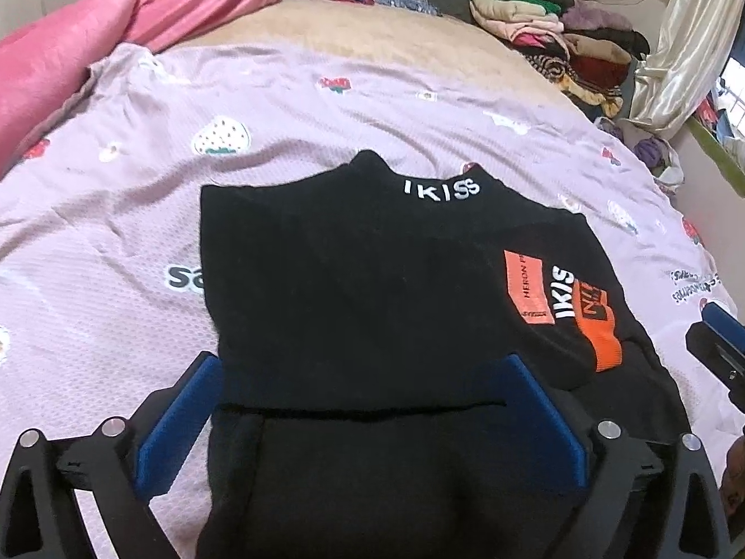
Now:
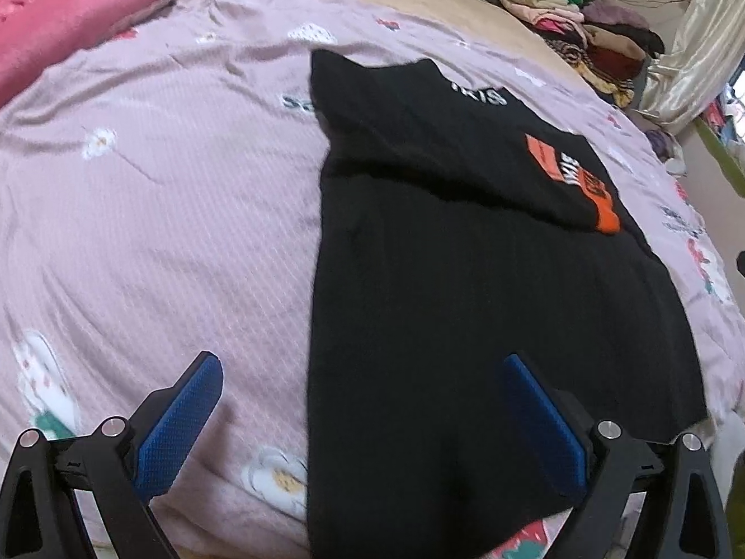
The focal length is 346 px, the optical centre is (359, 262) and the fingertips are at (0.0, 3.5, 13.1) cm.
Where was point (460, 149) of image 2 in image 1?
[399, 334]
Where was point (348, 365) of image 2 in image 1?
out of view
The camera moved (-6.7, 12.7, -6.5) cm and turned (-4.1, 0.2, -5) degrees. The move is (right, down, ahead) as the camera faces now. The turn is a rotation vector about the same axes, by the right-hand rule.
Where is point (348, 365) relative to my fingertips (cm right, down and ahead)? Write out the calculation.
Match in image 1: out of view, so can't triangulate
Estimated depth ≈ 14.8 cm
Right of the camera = (x − centre x) × depth ÷ focal length = (348 − 359) × 14.8 ÷ 346 = -0.5 cm
Down from the camera = (y − centre y) × depth ÷ focal length = (365 − 262) × 14.8 ÷ 346 = 4.4 cm
Offset = (right, down, depth) − fingertips = (-0.5, 4.4, 14.8) − (0.0, 3.5, 13.1) = (-0.5, 0.9, 1.7) cm
If I closed now, would that point be between the fingertips? maybe
